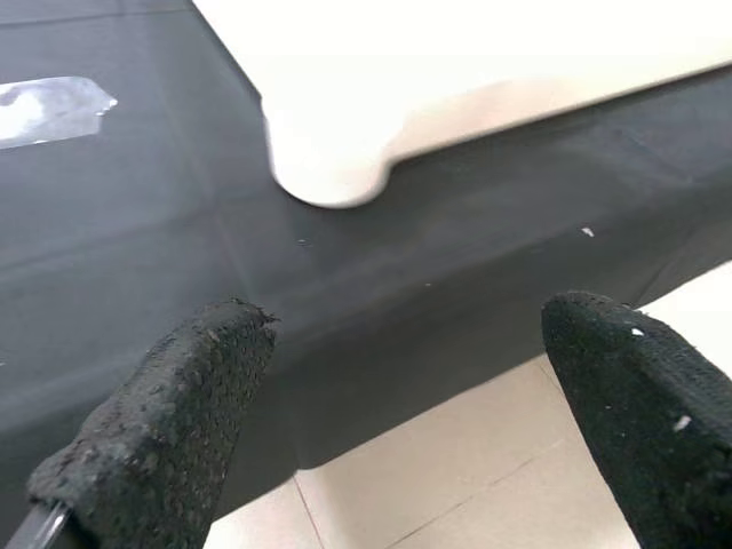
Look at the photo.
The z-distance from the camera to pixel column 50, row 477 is 53 millimetres.
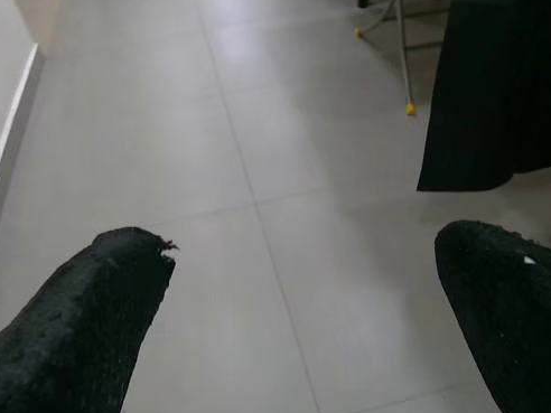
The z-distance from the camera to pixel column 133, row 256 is 85 millimetres.
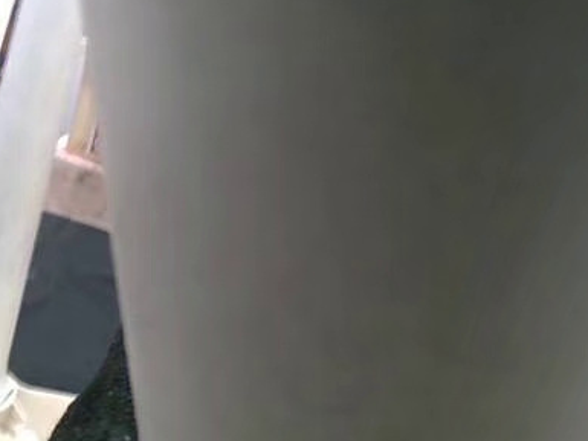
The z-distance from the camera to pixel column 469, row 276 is 49 millimetres.
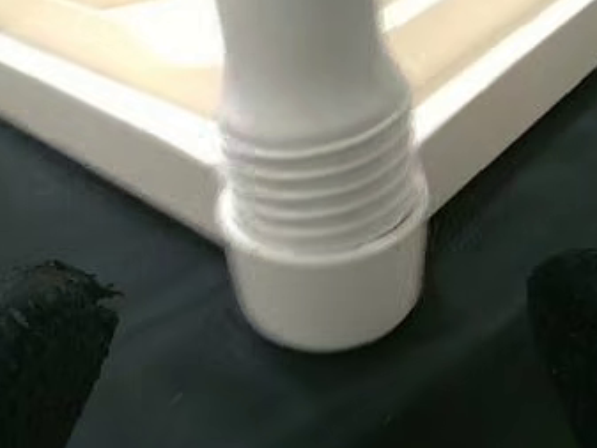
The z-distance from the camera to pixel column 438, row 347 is 188 millimetres.
